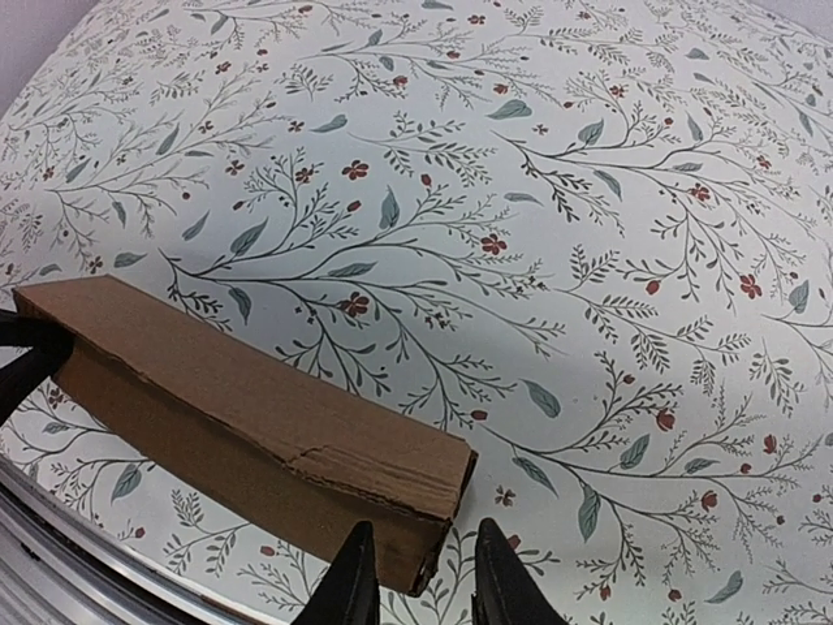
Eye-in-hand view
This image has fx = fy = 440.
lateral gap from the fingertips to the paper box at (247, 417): Left 50 mm
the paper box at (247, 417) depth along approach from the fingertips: 33 mm
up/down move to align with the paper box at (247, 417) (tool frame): Up 9 mm
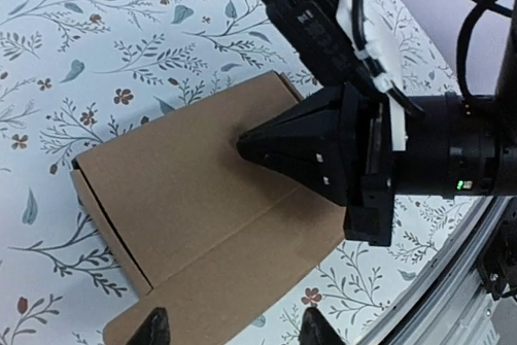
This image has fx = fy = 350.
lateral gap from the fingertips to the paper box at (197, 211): Left 23 mm
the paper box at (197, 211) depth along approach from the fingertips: 110 mm
